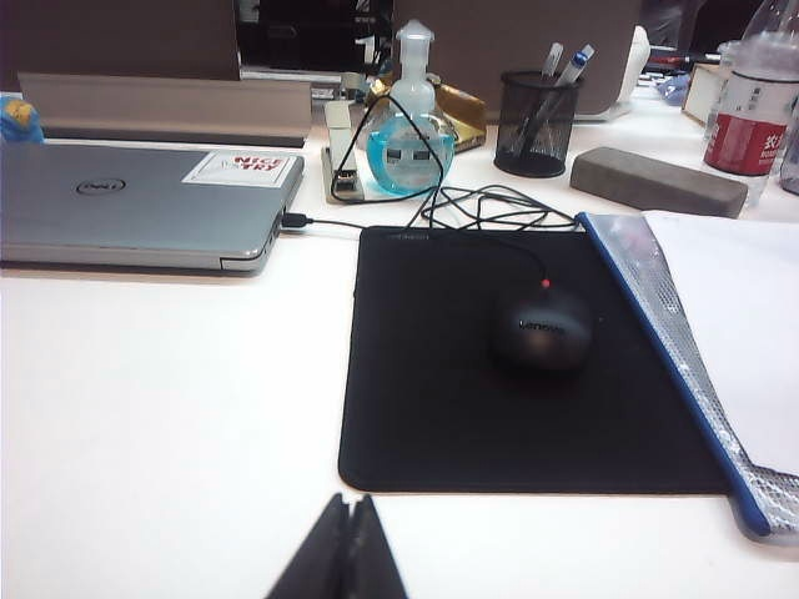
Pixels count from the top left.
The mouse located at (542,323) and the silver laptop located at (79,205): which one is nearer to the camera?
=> the mouse
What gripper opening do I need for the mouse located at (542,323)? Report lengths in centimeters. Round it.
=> 6 cm
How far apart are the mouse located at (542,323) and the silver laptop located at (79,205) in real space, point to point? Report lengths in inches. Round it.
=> 15 in
